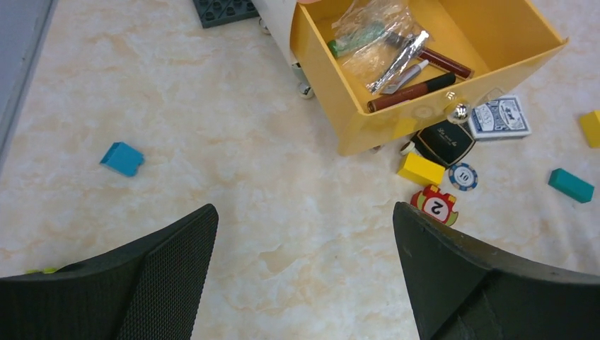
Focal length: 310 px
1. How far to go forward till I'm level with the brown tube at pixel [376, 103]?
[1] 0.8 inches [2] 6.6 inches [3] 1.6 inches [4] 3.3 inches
2
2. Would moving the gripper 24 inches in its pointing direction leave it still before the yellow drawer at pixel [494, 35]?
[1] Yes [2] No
2
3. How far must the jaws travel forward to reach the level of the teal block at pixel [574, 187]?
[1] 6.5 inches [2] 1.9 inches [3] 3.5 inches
1
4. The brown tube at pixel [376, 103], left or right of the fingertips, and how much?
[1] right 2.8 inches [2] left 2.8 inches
1
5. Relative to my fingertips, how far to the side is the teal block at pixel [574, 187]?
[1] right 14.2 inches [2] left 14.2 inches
1
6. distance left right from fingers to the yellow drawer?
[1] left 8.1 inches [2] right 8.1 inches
2
